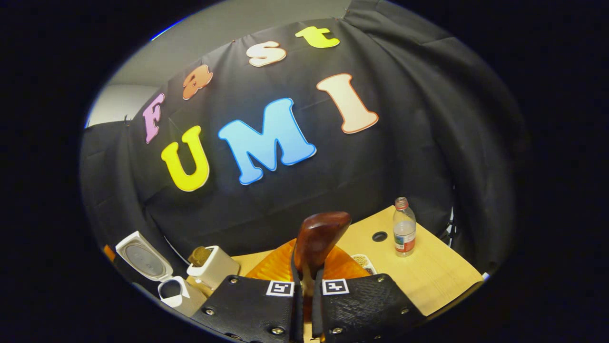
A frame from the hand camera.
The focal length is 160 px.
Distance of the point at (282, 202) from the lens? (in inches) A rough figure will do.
The depth is 24 in.

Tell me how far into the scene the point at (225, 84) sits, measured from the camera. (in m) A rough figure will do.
It's roughly 0.55 m from the lens.

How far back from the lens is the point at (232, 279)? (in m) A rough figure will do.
The depth is 0.06 m.

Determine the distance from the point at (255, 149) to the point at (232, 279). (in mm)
That's roughly 570 mm.

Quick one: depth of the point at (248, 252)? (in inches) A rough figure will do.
It's 26 in away.

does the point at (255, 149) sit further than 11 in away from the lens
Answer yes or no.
yes

